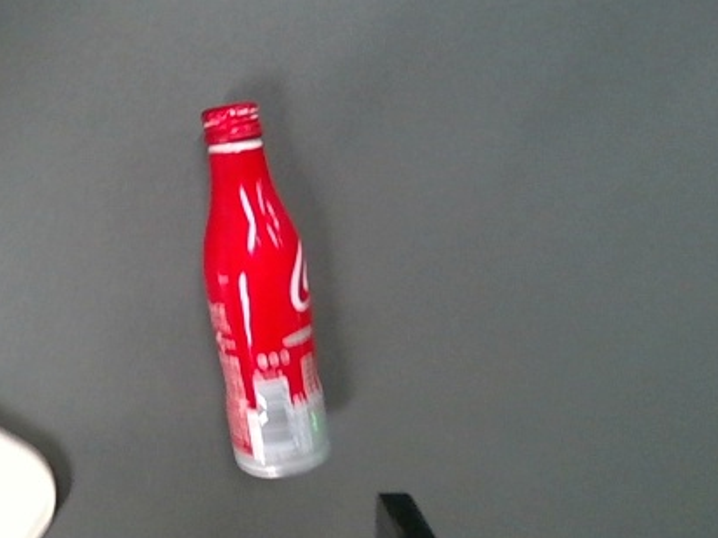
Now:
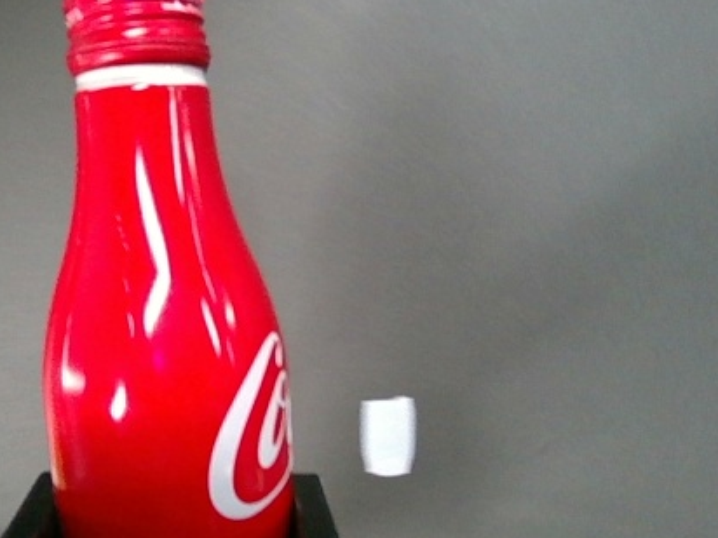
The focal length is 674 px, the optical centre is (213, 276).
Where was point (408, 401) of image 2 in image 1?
hidden
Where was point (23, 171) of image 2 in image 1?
out of view
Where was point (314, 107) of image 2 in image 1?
[139, 54]
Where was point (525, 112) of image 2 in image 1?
[285, 28]
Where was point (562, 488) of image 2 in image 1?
[364, 280]
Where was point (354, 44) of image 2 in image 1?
[156, 1]
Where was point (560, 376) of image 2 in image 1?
[347, 207]
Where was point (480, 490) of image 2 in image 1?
[312, 295]
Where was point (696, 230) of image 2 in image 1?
[413, 88]
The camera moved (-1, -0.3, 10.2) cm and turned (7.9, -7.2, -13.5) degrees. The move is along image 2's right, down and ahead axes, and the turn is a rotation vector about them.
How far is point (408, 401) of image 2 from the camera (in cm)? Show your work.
Same point in image 1: hidden, so can't triangulate
Depth by eye ≈ 25.0 cm
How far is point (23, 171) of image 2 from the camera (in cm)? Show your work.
Same point in image 1: out of view, so can't triangulate
Depth by eye ≈ 26.6 cm
